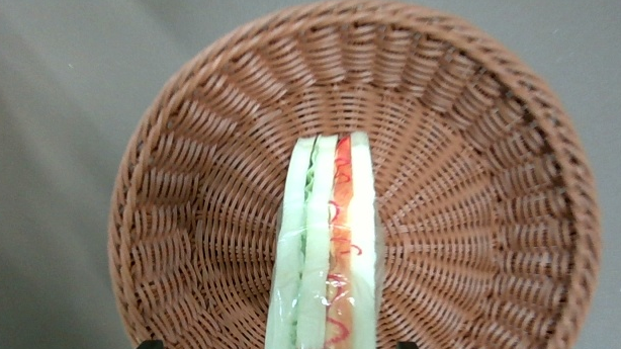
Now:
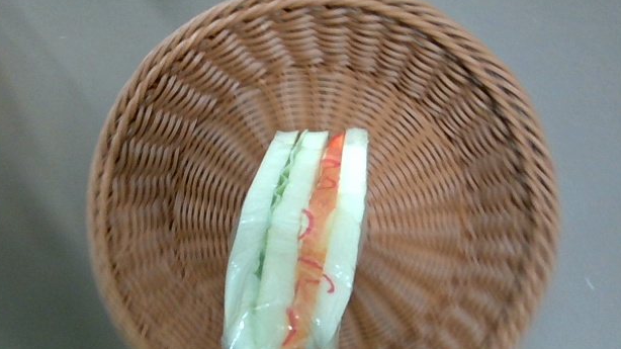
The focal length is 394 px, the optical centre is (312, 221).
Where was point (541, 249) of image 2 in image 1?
[585, 260]
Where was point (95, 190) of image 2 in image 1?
[116, 223]
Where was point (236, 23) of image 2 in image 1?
[260, 45]
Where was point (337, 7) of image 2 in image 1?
[365, 25]
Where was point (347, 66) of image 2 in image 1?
[370, 83]
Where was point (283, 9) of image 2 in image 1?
[309, 29]
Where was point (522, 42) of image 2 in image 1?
[543, 52]
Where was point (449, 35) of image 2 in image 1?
[480, 49]
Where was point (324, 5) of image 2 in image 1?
[352, 24]
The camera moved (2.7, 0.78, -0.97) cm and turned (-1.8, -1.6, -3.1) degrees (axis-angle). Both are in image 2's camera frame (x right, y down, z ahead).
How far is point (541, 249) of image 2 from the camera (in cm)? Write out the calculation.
Match in image 1: (585, 260)
Lens distortion: small
With the camera's turn undone = (585, 260) rotated by (1.8, 1.6, 3.1) degrees = (598, 263)
Parallax in x = 598 - 541 = 57 px
Pixels from centre = 598 - 312 = 286 px
Depth = (focal length * move right - pixels from centre * move ahead) / parallax = (394 * 2.7 - 286 * (-0.97)) / 57 = (1063.8 - (-277.42)) / 57 = 1341.22 / 57 = 23.5 cm
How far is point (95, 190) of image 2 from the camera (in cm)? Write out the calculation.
Match in image 1: (116, 223)
Lens distortion: small
With the camera's turn undone = (116, 223) rotated by (1.8, 1.6, 3.1) degrees = (130, 201)
Parallax in x = 130 - 95 = 35 px
Pixels from centre = 130 - 312 = -182 px
Depth = (focal length * move right - pixels from centre * move ahead) / parallax = (394 * 2.7 - (-182) * (-0.97)) / 35 = (1063.8 - 176.54) / 35 = 887.26 / 35 = 25.4 cm
